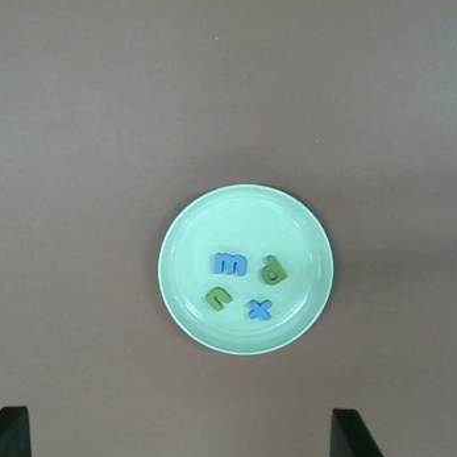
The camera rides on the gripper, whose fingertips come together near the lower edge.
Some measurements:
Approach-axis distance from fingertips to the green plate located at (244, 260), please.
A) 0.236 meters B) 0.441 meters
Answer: B)
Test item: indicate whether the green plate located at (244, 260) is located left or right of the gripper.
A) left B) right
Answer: B)
